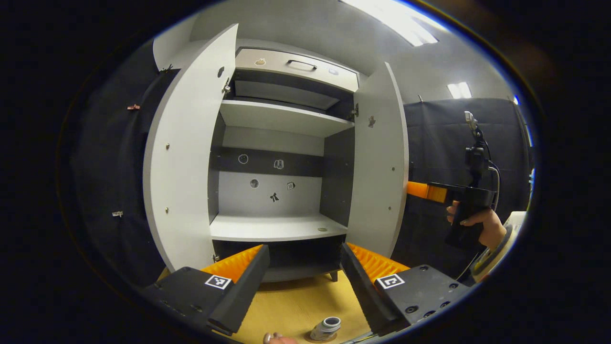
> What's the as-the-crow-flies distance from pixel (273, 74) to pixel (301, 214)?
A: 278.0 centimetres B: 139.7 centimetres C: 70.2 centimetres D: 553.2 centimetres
C
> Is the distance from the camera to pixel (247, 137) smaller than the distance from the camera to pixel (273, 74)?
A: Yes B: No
B
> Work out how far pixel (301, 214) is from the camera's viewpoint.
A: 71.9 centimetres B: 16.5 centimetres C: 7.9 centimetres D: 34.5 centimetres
A
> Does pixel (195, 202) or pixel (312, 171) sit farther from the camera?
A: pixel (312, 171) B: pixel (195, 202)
A
